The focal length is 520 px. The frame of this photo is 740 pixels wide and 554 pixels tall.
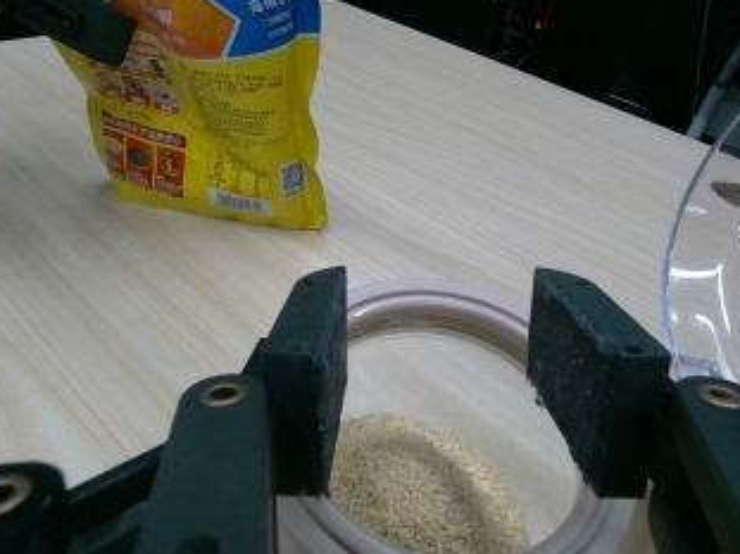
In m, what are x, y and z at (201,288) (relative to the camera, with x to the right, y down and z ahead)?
(-0.082, 0.006, 0.255)

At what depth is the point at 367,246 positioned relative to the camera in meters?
0.29

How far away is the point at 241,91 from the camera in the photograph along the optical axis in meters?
0.24

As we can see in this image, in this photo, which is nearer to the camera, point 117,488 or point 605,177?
point 117,488

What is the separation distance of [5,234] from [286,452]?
26.5cm

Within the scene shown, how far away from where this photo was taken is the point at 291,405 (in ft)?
0.24

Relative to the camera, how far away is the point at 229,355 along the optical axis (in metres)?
0.23

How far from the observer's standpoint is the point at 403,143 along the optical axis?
15.51 inches

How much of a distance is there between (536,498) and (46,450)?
178 mm

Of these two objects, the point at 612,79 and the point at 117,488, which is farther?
the point at 612,79

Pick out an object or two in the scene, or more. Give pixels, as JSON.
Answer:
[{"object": "small clear jar", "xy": [439, 312]}]

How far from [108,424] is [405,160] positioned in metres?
0.26

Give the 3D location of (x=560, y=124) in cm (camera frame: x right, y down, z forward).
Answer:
(17.2, -13.8, 45.9)

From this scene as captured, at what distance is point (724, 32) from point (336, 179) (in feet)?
5.38

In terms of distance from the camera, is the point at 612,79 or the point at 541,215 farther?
the point at 612,79

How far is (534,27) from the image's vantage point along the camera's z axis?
186.8 centimetres

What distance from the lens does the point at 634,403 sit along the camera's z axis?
7.1 centimetres

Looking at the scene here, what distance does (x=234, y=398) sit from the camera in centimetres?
6.9
